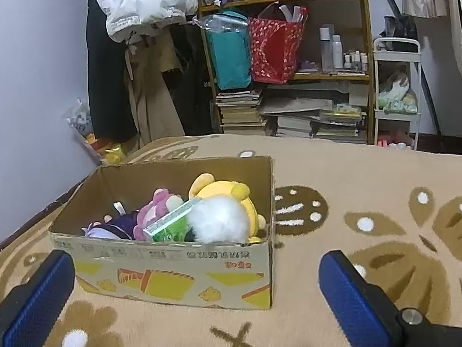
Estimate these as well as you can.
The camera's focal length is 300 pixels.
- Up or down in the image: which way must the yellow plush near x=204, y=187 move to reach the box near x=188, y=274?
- Down.
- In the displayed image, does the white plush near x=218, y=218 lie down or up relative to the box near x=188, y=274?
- Up.
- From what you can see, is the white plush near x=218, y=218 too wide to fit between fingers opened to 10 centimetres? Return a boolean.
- False
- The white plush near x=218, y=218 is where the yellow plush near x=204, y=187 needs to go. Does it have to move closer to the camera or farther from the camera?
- Closer.
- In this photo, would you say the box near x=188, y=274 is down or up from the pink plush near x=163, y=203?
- Down.
